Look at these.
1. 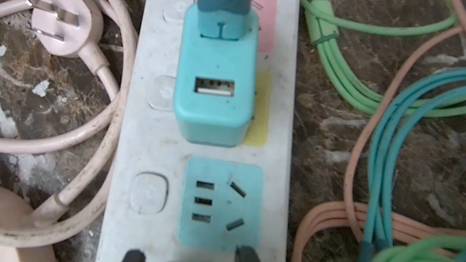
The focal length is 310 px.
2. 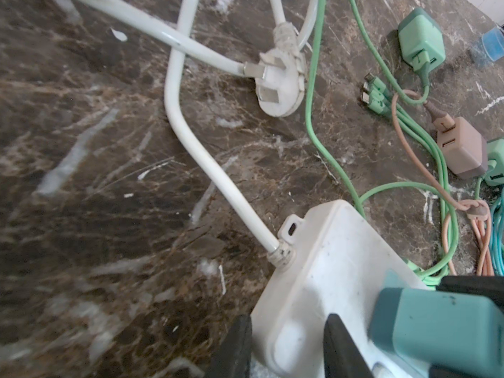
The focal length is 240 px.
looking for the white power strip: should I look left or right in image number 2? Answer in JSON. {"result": "right"}
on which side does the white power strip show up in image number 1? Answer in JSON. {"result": "left"}
